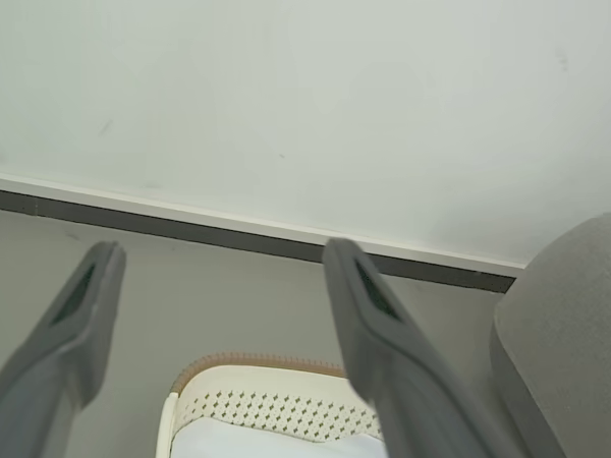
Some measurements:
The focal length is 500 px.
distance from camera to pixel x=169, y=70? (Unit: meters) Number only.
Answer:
0.68
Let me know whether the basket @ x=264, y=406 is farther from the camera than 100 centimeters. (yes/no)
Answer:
No
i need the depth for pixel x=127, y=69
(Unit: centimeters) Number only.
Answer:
66
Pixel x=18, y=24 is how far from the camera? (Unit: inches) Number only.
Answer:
24
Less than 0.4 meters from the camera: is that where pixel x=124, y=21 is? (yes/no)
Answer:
No
